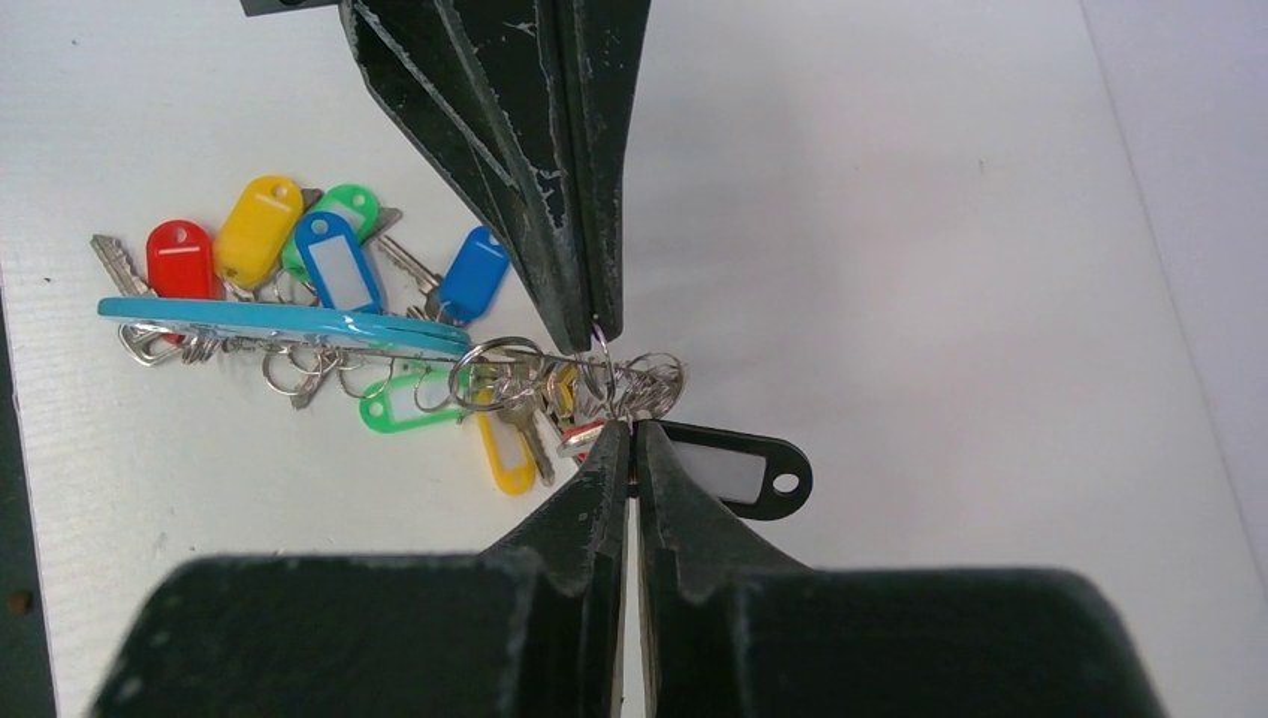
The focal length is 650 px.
A bar sliding in from the right side of the image would reach which one last, the key at pixel (525, 427) or the yellow tag at pixel (266, 213)?
the yellow tag
To have a horizontal scan of the image reach the yellow tag at pixel (266, 213) only after the key at pixel (525, 427), should it begin at the right or left edge?
right
Turning the photo upside down by spinning it 180 degrees, on which side would the green tag at pixel (394, 415) appear, right or left?
right
